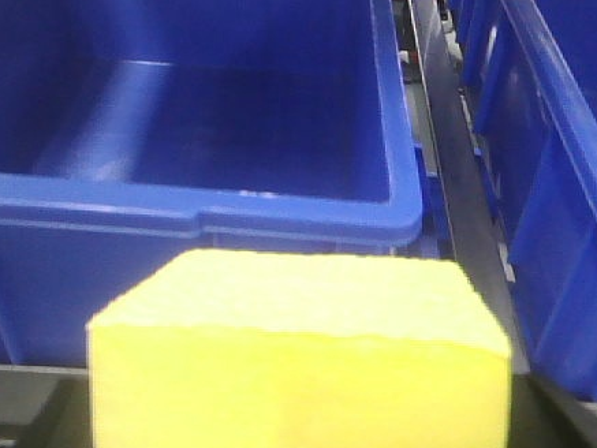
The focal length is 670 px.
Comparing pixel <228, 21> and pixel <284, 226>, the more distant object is pixel <228, 21>.
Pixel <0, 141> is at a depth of 60.9 cm.
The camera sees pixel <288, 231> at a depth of 35.3 cm.
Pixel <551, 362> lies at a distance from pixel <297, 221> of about 22.8 cm.
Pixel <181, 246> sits 36.5 cm from the camera.
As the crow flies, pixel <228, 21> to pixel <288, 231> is 48.6 cm.
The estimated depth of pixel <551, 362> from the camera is 46.2 cm.
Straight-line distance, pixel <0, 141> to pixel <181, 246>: 32.8 cm.
